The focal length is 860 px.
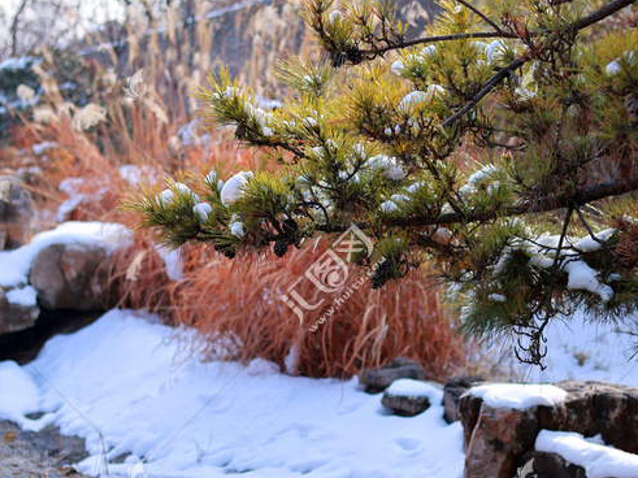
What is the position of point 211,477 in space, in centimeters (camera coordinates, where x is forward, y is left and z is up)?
(402, 51, -113)

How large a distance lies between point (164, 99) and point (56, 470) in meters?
3.24

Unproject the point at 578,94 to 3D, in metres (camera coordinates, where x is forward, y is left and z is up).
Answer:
(1.84, -0.55, 0.31)

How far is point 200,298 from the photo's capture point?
483 cm

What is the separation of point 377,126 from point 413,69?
1.15 feet

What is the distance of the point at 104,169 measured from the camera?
6.01 m

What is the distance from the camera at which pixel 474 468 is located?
3245 millimetres

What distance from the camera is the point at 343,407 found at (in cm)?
442

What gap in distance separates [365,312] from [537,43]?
2.66 metres

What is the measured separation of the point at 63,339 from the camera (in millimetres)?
5945

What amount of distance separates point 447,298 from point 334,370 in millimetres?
2535

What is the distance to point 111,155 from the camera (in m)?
6.24

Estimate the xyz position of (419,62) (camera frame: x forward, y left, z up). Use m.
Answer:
(2.22, -0.26, 0.45)

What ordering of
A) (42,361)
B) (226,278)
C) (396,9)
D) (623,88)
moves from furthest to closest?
1. (42,361)
2. (226,278)
3. (396,9)
4. (623,88)

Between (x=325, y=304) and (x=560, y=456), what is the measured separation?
174 cm

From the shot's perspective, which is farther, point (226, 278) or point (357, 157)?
point (226, 278)

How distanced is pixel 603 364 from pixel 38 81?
594cm

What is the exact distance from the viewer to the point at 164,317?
18.6 feet

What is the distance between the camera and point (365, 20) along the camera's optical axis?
210 centimetres

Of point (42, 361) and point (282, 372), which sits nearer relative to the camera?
point (282, 372)

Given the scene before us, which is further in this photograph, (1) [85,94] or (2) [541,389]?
(1) [85,94]

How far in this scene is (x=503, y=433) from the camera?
3184 mm

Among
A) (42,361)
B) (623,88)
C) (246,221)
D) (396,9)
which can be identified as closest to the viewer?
(623,88)
